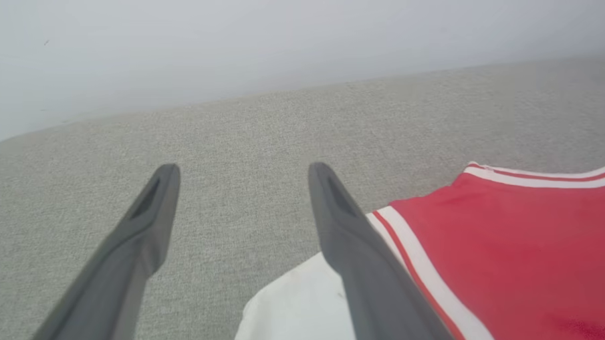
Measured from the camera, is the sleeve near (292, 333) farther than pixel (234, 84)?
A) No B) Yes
A
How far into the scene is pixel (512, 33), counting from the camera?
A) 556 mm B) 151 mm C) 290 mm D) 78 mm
A
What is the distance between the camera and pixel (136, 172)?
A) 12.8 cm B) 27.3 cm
B
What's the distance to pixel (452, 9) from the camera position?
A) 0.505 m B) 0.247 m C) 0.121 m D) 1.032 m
A
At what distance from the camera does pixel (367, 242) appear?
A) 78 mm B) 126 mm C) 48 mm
A
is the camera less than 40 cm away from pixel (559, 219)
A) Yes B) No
A
